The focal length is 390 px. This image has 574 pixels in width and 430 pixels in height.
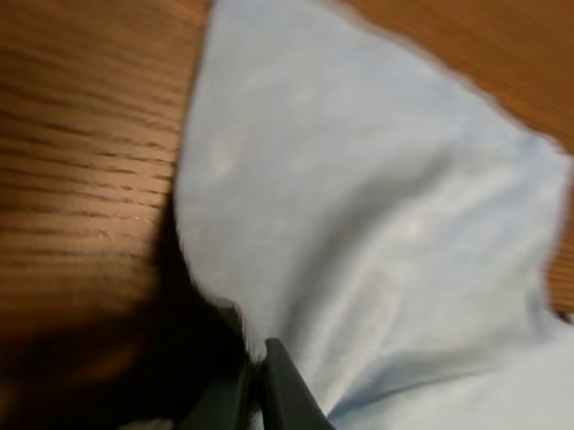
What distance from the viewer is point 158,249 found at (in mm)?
107

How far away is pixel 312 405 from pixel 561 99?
220 millimetres

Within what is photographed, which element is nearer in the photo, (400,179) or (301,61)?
(301,61)

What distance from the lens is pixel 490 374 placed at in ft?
0.648

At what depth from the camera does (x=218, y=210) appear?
0.379ft

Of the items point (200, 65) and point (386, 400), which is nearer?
point (200, 65)

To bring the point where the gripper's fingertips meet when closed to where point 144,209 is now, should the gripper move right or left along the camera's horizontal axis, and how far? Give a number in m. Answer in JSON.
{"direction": "left", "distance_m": 0.031}

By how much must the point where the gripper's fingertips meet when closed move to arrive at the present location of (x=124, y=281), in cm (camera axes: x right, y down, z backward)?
(-3.6, -1.6, -0.8)

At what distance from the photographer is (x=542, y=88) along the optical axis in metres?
0.199

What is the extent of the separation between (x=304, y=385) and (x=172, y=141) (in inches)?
2.83

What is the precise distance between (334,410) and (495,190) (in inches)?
4.75

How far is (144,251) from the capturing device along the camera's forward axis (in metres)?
0.105

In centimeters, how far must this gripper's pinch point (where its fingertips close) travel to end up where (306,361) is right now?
4.6

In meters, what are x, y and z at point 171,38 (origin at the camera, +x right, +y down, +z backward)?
(-0.031, -0.048, -0.103)

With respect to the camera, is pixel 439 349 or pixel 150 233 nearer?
pixel 150 233

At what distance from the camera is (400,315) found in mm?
161

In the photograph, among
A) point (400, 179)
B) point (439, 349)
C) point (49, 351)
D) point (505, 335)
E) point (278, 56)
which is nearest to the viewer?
point (49, 351)

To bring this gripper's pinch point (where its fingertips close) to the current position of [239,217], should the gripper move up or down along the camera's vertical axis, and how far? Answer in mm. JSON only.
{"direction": "up", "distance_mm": 33}

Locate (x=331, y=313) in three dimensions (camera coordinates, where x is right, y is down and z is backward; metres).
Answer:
(0.015, 0.035, -0.138)

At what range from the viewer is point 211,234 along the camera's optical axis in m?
0.115

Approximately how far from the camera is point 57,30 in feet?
0.292

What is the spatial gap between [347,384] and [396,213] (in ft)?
0.221

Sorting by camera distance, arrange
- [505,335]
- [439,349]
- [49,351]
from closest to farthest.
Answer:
[49,351] → [439,349] → [505,335]

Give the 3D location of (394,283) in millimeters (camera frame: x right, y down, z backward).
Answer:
(42, 27, -157)

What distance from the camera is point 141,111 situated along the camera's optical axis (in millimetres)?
101

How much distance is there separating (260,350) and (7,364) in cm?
7.1

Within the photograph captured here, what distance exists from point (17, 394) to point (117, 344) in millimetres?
26
